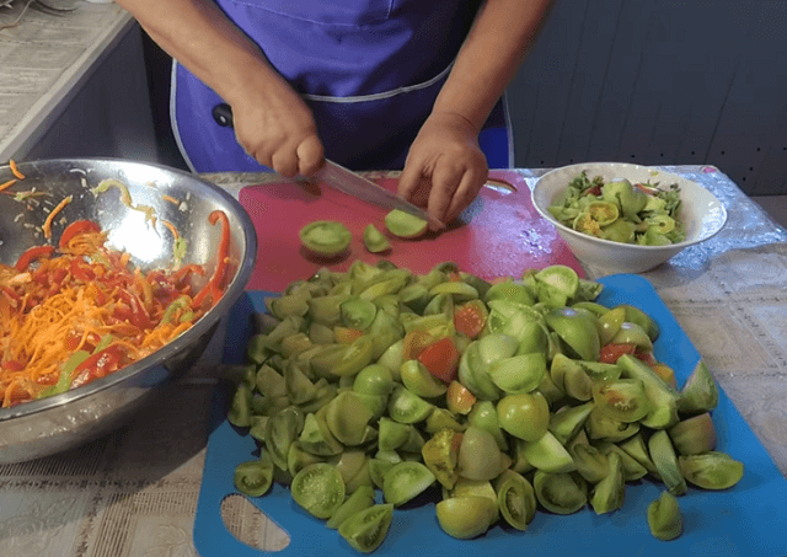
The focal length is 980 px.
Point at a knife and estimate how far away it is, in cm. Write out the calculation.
Location: (348, 180)
Edges: (213, 113), (444, 226)
Span in the image = sqrt((444 - 213)^2 + (226 - 113)^2) = 257 px
Real span: about 27.1 cm
Depth = focal length * real span / span in the image = 980 * 27.1 / 257 = 103.3 cm
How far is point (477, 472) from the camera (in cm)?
74.1
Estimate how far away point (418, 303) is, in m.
0.87
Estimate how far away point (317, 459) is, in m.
0.77
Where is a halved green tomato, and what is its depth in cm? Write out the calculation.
Location: (466, 515)
Edges: (438, 519), (497, 512)
Span in the image = sqrt((497 - 438)^2 + (519 - 512)^2) = 59 px
Real span: about 4.4 cm
Depth = focal length * real span / span in the image = 980 * 4.4 / 59 = 73.1 cm
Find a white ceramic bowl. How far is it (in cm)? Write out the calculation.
Location: (619, 253)
Edges: (535, 207), (724, 221)
Span in the image = sqrt((724 - 535)^2 + (221 - 207)^2) = 190 px
Real span: about 19.9 cm
Depth = focal length * real span / span in the image = 980 * 19.9 / 190 = 102.6 cm
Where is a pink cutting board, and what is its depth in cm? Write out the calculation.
Location: (465, 242)
Edges: (256, 230), (563, 242)
Span in the image = sqrt((563 - 256)^2 + (242 - 230)^2) = 307 px
Real span: about 33.4 cm
Depth = focal length * real span / span in the image = 980 * 33.4 / 307 = 106.6 cm
